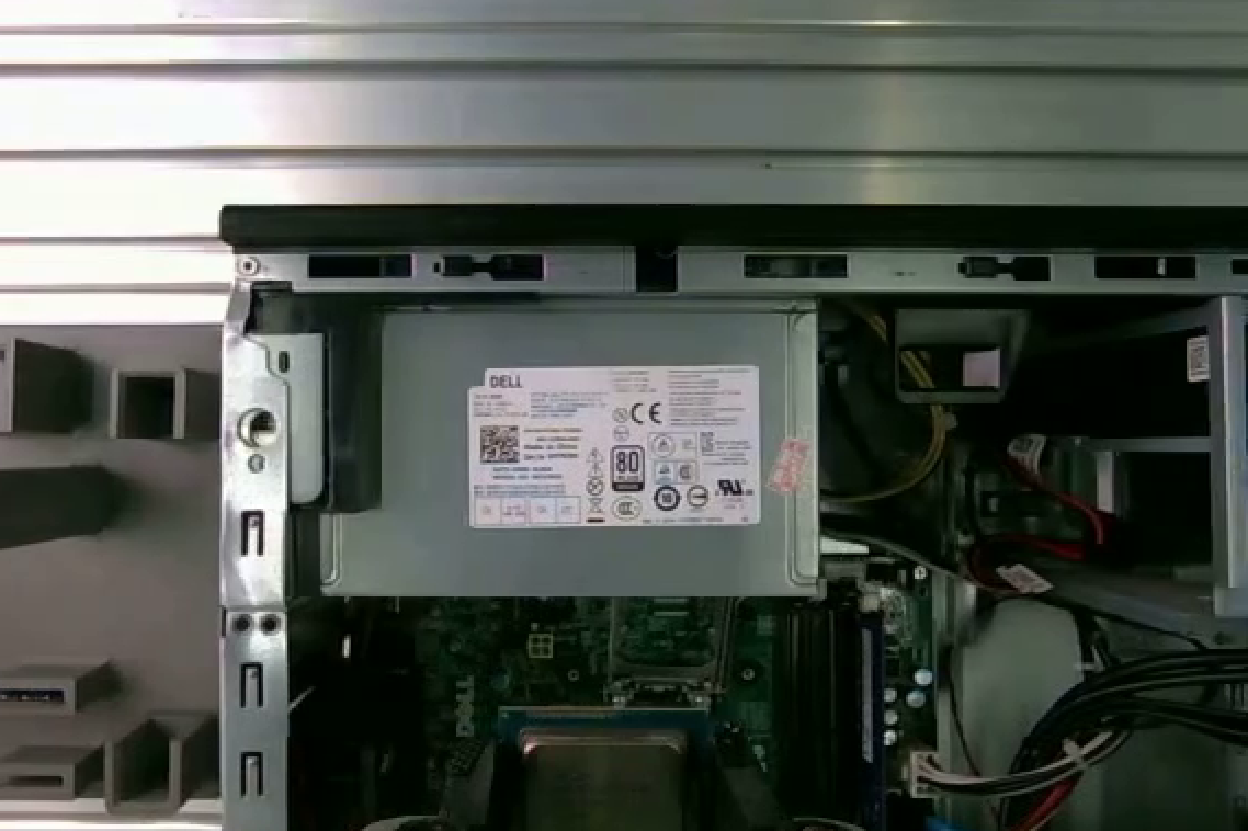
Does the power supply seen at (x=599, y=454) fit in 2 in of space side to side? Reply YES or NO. NO
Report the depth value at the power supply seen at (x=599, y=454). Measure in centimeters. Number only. 23
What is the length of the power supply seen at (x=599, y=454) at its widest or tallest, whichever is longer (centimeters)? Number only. 11
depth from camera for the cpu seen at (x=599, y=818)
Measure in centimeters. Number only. 15
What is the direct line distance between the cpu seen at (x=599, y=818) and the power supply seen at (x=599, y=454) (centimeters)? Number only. 10
